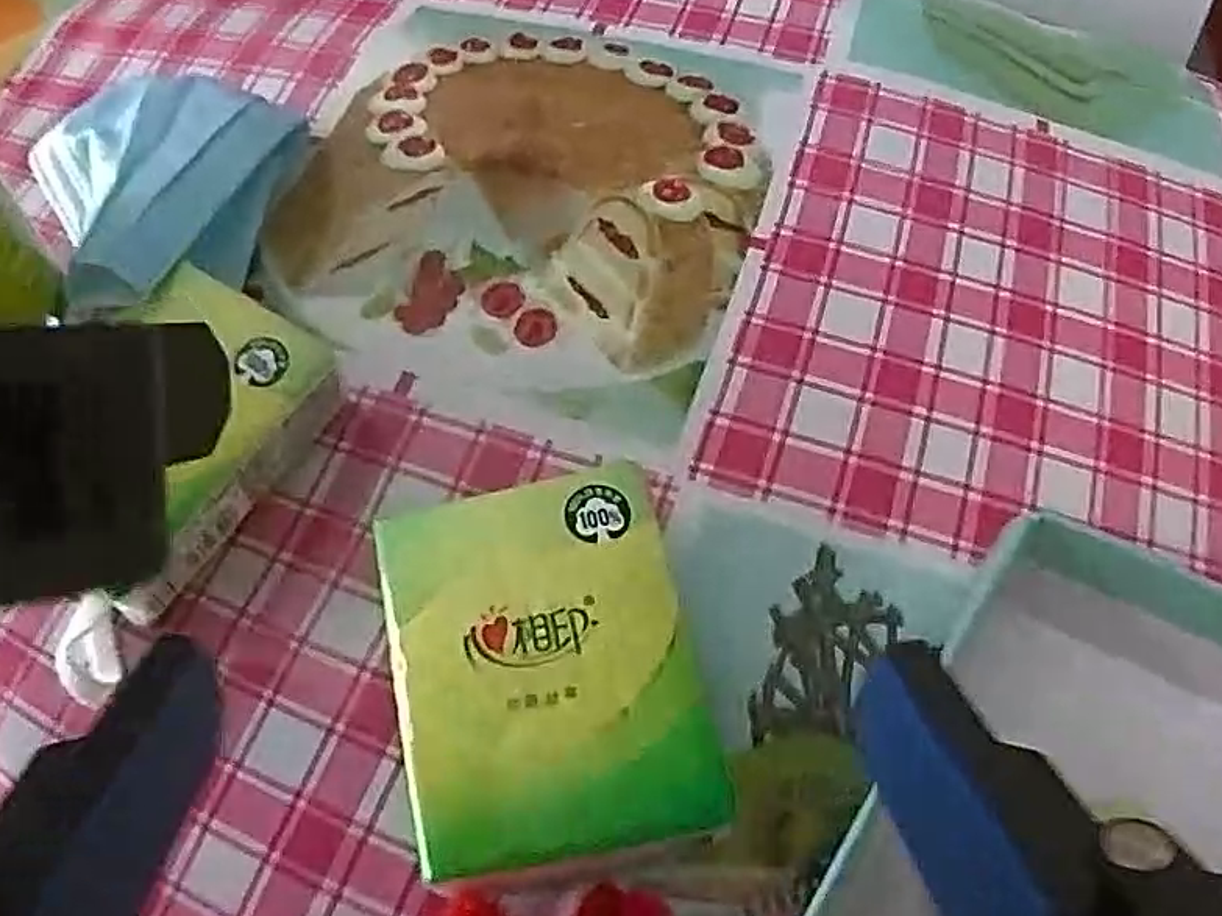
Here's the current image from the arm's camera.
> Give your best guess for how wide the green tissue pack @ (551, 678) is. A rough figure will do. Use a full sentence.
A grasp on the green tissue pack @ (551, 678) requires a jaw opening of about 5 cm.
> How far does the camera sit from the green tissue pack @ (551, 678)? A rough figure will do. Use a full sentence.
The green tissue pack @ (551, 678) sits 14 cm from the camera.
